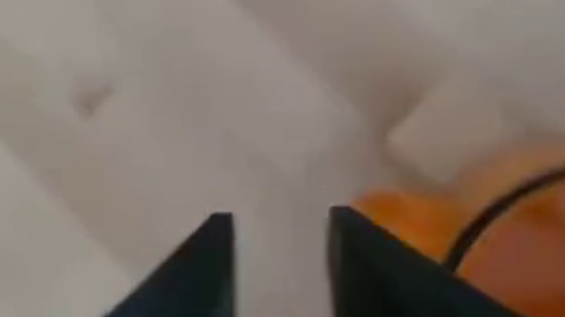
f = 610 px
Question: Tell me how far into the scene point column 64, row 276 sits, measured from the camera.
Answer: 32.4 centimeters

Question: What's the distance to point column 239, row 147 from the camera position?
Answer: 29.6 centimeters

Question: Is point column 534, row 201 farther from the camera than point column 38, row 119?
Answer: no

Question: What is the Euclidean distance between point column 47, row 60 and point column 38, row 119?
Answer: 3.2 centimeters

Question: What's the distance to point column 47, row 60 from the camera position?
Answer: 30.9 centimeters

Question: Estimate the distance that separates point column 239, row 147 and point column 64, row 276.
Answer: 12.3 centimeters

